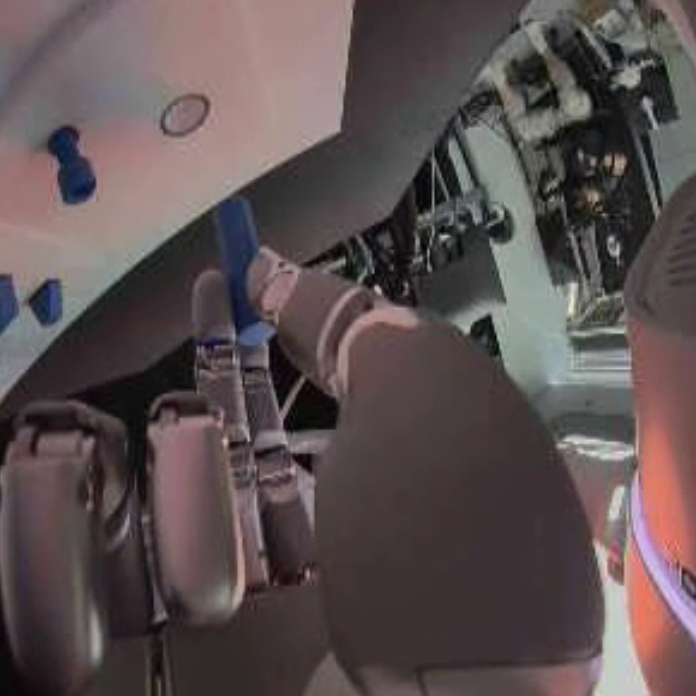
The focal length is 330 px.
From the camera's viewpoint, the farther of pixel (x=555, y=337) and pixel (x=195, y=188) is pixel (x=555, y=337).
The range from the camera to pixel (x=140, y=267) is 214 mm.
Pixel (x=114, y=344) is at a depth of 327 mm.
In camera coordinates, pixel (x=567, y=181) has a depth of 2257 mm.
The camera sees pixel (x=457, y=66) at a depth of 212 mm.
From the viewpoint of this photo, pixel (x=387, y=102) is 220 mm away.
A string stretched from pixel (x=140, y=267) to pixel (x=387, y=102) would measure 210 mm.
